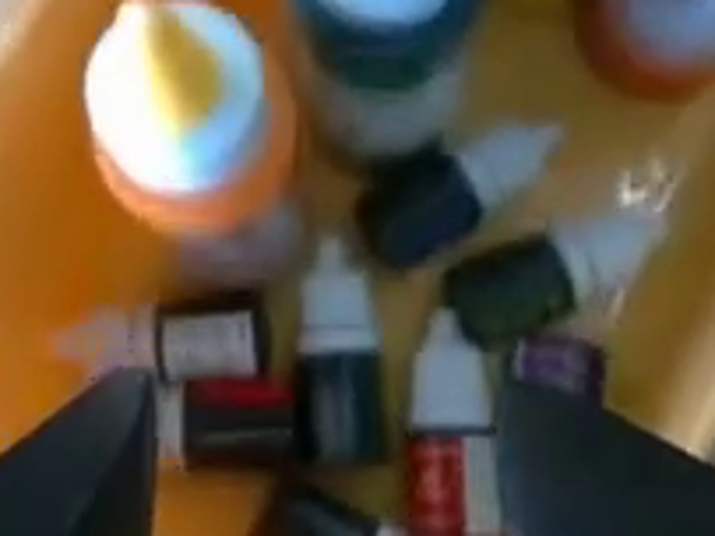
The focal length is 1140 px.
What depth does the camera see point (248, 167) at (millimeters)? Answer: 180 millimeters
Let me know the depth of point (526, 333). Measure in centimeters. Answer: 25.2 centimeters
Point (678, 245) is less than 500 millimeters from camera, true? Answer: yes
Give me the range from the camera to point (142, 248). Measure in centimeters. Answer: 25.7 centimeters
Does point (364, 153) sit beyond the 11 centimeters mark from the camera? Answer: yes
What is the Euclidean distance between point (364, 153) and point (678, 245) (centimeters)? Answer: 7.6 centimeters
